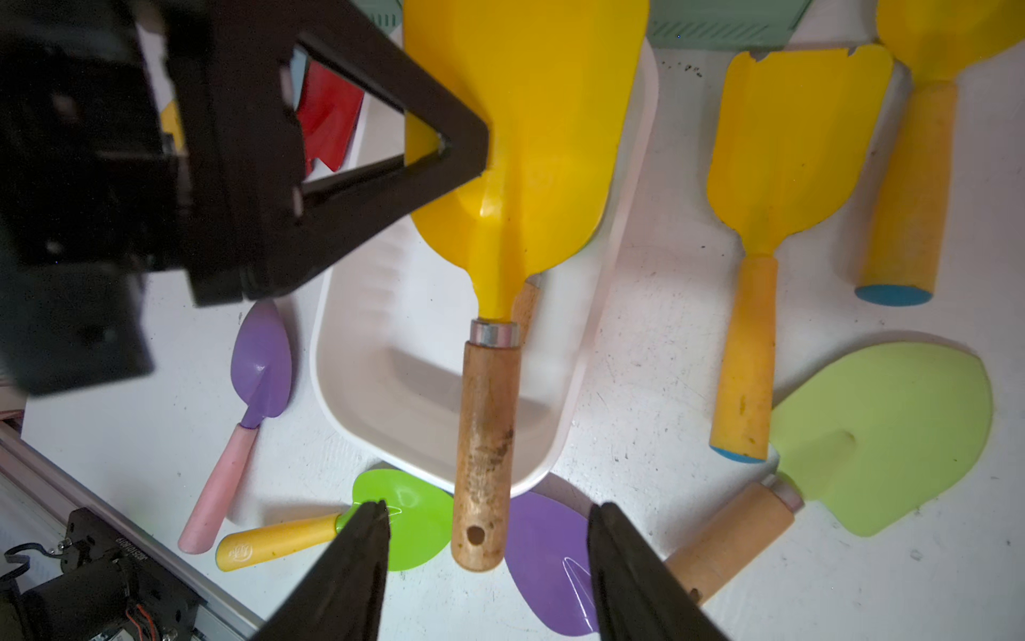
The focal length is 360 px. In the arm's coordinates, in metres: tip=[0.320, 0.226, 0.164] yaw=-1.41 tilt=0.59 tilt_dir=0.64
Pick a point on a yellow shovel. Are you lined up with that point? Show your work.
Yellow shovel: pixel (527, 138)
Spot straight below the gripper: (555, 429)
Error right in the picture ≈ 0.002 m
Error up in the picture ≈ 0.111 m
Picture right, in the arm's axes = (cos(yaw), sin(yaw)) = (cos(-1.41), sin(-1.41)) = (0.160, -0.987)
Picture up, in the arm's axes = (-sin(yaw), cos(yaw)) = (0.987, 0.160)
Move = error right · picture right + error up · picture up = 0.002 · (0.160, -0.987) + 0.111 · (0.987, 0.160) = (0.110, 0.016) m
Target = tip + move = (0.320, 0.226) + (0.110, 0.016) = (0.430, 0.242) m
Length of the move = √(0.110² + 0.016²) = 0.111 m
Lined up (within 0.02 m)? 0.111 ≥ 0.02, so no
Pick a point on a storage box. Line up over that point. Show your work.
Storage box: pixel (387, 387)
Spot straight below the gripper: (555, 429)
Error right in the picture ≈ -0.131 m
Error up in the picture ≈ 0.012 m
Picture right, in the arm's axes = (cos(yaw), sin(yaw)) = (cos(-1.41), sin(-1.41)) = (0.160, -0.987)
Picture up, in the arm's axes = (-sin(yaw), cos(yaw)) = (0.987, 0.160)
Move = error right · picture right + error up · picture up = -0.131 · (0.160, -0.987) + 0.012 · (0.987, 0.160) = (-0.009, 0.131) m
Target = tip + move = (0.320, 0.226) + (-0.009, 0.131) = (0.311, 0.357) m
Length of the move = √((-0.009)² + 0.131²) = 0.131 m
Already lined up (within 0.02 m)? 0.131 ≥ 0.02, so no
